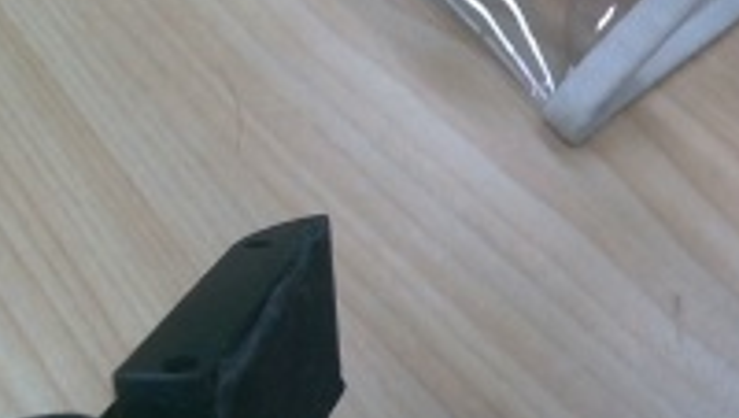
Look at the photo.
(1) What's the depth of the surface at x=641, y=242 in this frame? Reply in plain English.
Solution: The camera sees the surface at x=641, y=242 at a depth of 0.158 meters.
(2) Find the distance between the surface at x=5, y=212 and the camera. Reply in plain English.
Solution: Judging by eye, the surface at x=5, y=212 is 0.168 meters from the camera.
(3) how far away is the surface at x=219, y=201 from the camera in this shot
Reply in plain English.
Solution: The distance from the camera to the surface at x=219, y=201 comes out to 0.167 meters.
(4) how far is it the surface at x=641, y=242 to the surface at x=219, y=94
Reply in plain English.
Solution: The vector from the surface at x=641, y=242 to the surface at x=219, y=94 has a length of 0.094 meters.
(5) Need depth of the surface at x=219, y=94 from the camera. Reply in plain English.
Solution: The estimated depth of the surface at x=219, y=94 from the camera is 0.180 meters.
